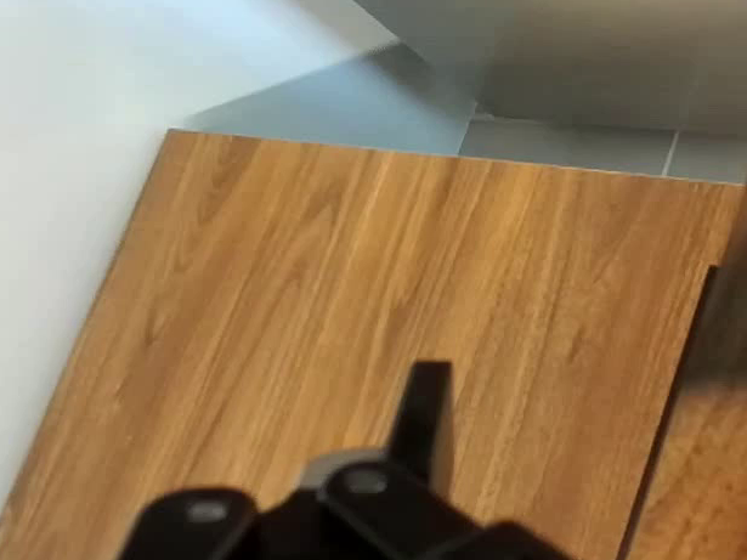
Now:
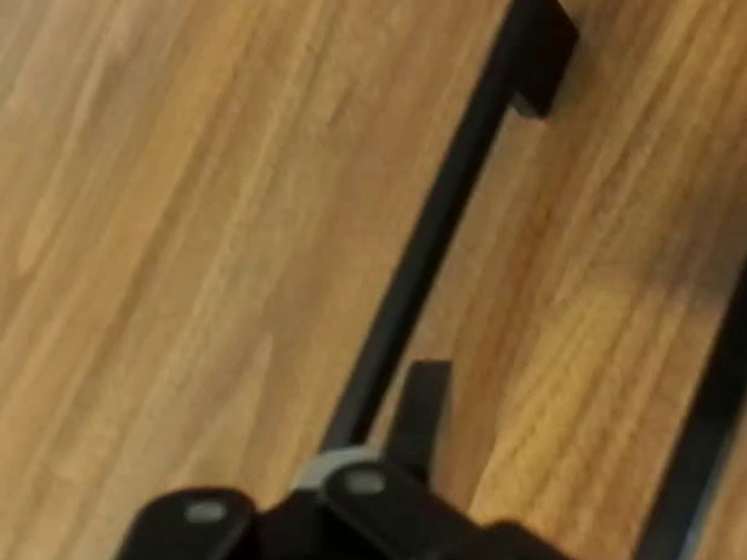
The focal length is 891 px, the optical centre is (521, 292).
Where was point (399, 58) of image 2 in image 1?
[616, 308]
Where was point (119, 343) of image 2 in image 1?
hidden
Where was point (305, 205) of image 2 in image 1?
[555, 425]
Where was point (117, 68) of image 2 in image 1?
[399, 312]
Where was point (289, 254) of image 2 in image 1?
[546, 463]
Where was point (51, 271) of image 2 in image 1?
hidden
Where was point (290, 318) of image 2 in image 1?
[552, 515]
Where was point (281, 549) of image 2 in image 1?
on the gripper
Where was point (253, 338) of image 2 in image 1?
hidden
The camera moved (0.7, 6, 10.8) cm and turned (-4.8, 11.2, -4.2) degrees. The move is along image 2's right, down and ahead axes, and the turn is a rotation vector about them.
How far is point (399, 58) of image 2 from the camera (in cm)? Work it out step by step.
Same point in image 1: (616, 308)
Lens distortion: small
With the camera's turn undone = (616, 308) rotated by (4.8, -11.2, 4.2) degrees = (443, 234)
Shift in y = 234 - 58 = 176 px
Pixels from centre = 234 - 292 = -58 px
Depth = (focal length * move down - pixels from centre * move ahead) / shift = (891 * 6 - (-58) * 10.8) / 176 = (5346 - (-626.4)) / 176 = 5972.4 / 176 = 33.9 cm
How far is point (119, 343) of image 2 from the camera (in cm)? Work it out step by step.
Same point in image 1: hidden, so can't triangulate
Depth ~ 35.0 cm
